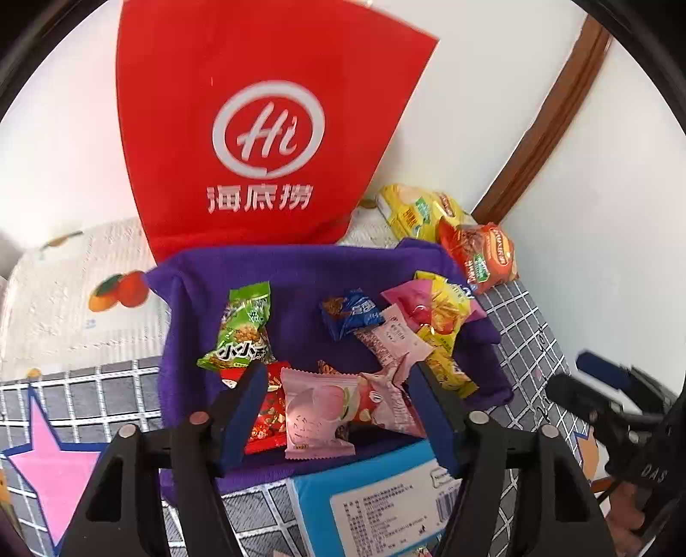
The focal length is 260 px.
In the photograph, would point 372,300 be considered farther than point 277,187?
Yes

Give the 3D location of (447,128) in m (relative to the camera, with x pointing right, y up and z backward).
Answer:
(0.185, 0.286, -0.352)

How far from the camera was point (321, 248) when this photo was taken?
0.276m

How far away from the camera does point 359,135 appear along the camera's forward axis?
0.190 m

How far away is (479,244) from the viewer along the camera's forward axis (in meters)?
0.345

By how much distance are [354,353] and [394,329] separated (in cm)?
4.6

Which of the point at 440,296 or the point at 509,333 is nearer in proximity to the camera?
the point at 440,296

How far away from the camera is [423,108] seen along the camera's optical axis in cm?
30.5

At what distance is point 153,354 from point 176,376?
0.057m

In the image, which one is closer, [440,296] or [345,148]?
[345,148]

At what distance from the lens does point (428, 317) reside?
0.897 ft

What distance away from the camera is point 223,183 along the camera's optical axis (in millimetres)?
186

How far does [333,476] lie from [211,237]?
0.229 m

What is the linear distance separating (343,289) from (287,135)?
0.171m

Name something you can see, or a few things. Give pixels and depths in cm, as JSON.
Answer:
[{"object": "fuzzy purple cloth", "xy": [296, 274], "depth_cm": 27.2}, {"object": "stiff red paper carrier bag", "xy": [257, 129], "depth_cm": 15.4}, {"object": "red foil packet", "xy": [268, 416], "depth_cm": 17.8}, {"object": "shiny green foil pouch", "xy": [242, 330], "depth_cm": 18.5}, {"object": "glossy pale pink peach-print packet", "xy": [314, 417], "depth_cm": 17.6}, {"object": "small blue wrapper", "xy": [349, 312], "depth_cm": 25.5}]

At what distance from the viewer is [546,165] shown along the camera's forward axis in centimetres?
41.5

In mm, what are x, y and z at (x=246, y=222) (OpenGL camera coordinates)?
(-87, 72, -234)

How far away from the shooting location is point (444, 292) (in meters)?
0.260
